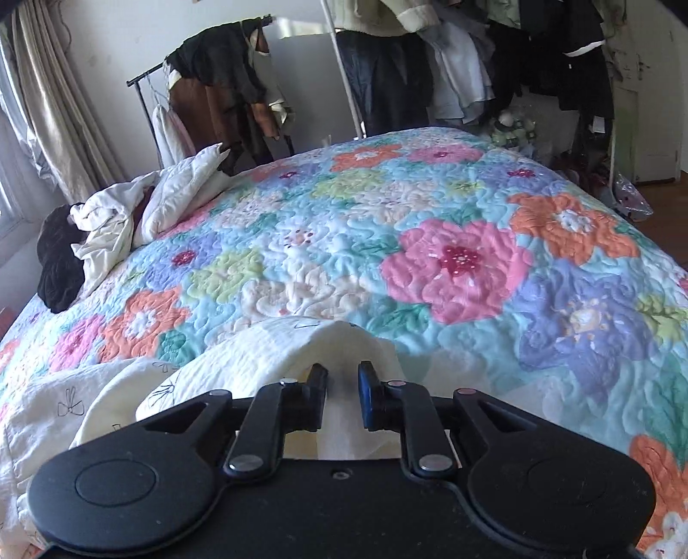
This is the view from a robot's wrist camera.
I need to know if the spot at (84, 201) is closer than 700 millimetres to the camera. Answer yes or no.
No.

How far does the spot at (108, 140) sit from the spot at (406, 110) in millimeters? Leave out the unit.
1464

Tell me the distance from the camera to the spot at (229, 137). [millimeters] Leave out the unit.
1038

